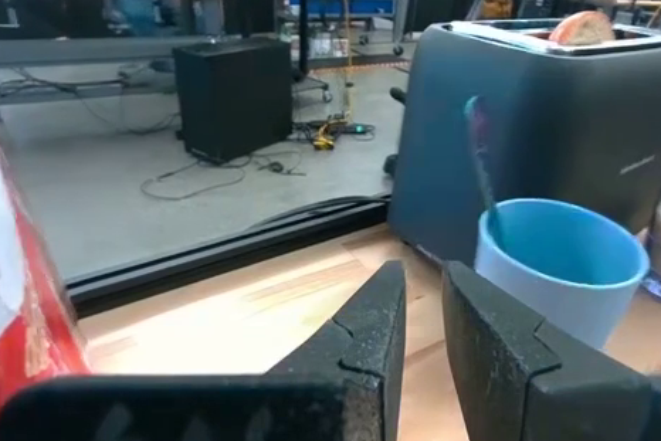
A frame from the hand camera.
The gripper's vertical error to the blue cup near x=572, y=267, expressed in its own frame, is 6.7 centimeters down.
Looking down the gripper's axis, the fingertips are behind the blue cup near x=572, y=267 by 13.2 centimeters.
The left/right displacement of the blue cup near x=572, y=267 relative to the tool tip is 9.5 centimeters to the right.
